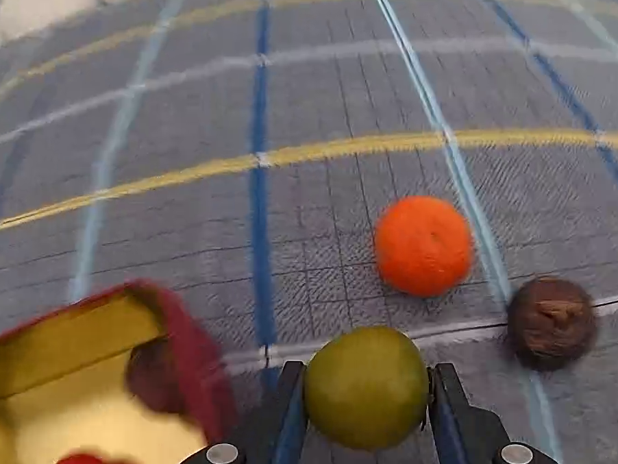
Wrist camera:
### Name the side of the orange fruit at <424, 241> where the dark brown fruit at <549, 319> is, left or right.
right

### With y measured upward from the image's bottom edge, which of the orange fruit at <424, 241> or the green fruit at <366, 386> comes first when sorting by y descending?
the orange fruit

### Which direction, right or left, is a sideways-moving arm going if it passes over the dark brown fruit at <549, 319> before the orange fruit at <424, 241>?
left

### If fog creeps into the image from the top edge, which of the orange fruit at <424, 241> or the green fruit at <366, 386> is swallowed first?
the orange fruit

